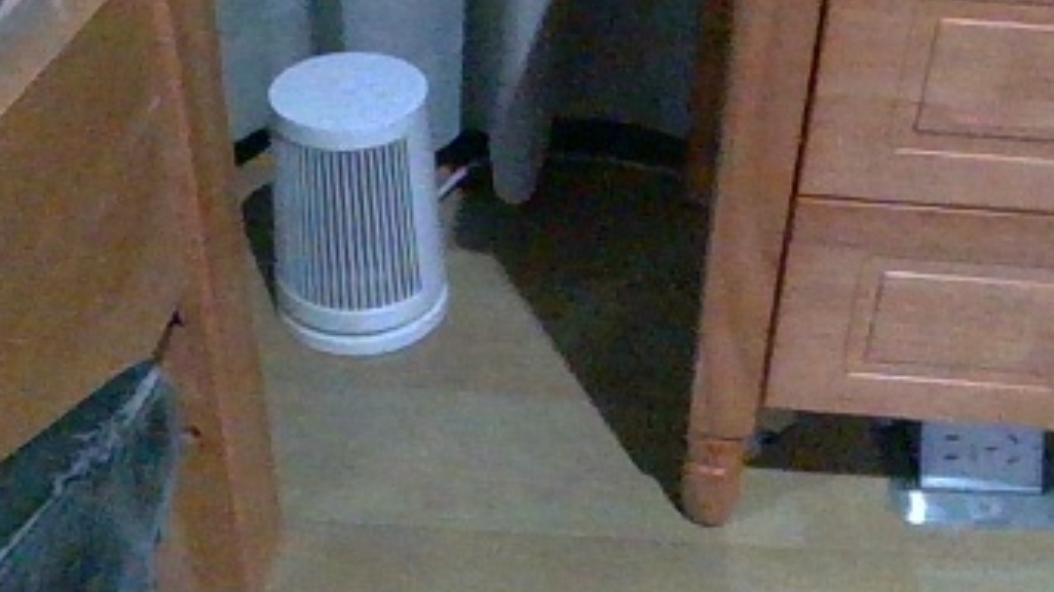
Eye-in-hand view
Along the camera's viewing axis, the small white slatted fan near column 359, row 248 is 88 cm out.
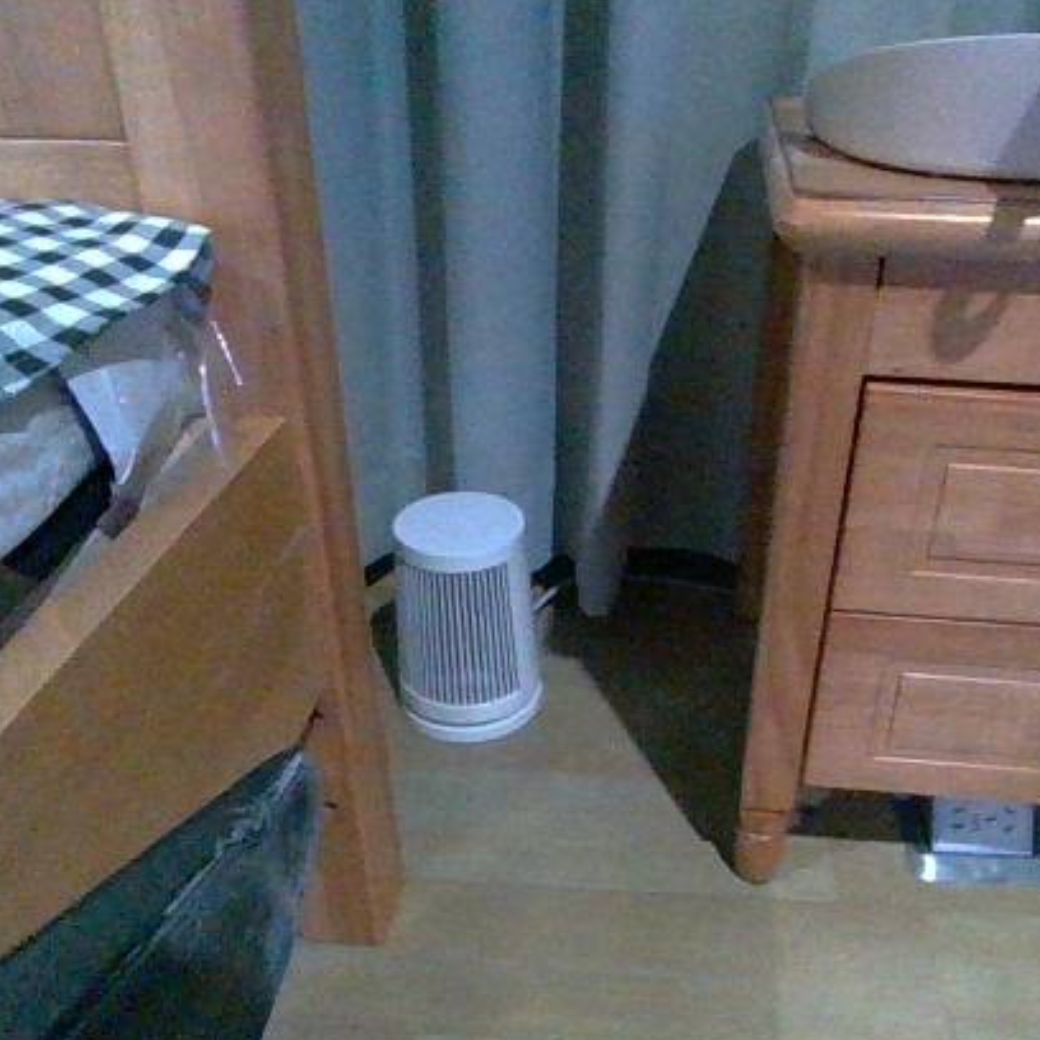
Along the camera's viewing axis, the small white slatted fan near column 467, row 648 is 88 cm out.
